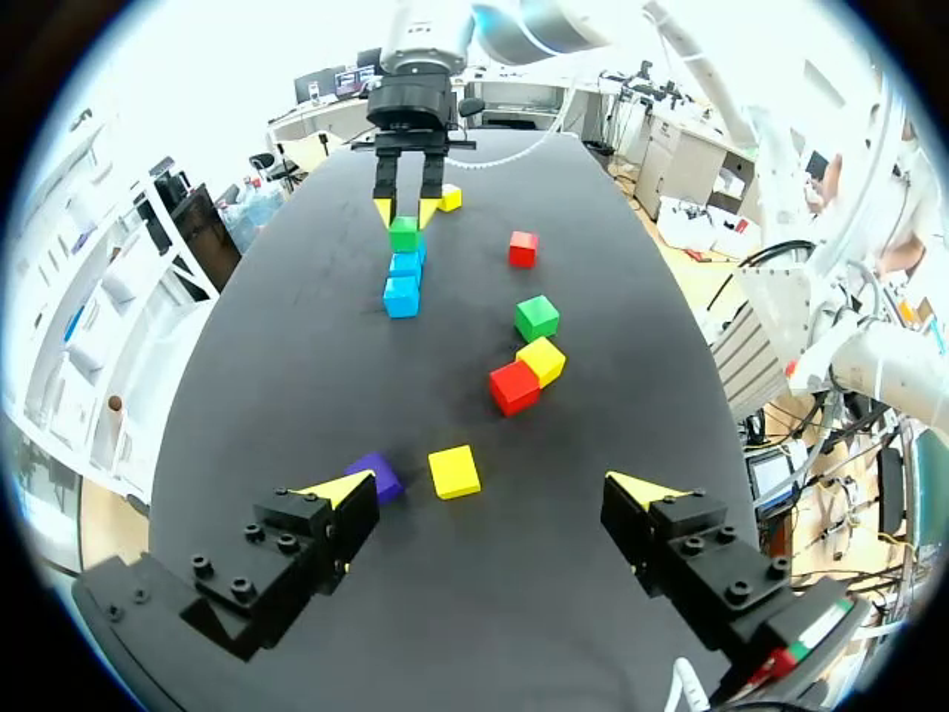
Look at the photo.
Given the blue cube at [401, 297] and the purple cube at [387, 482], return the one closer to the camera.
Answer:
The purple cube, it seems.
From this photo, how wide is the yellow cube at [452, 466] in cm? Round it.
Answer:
3 cm
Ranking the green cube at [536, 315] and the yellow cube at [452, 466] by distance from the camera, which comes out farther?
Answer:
The green cube is the more distant one.
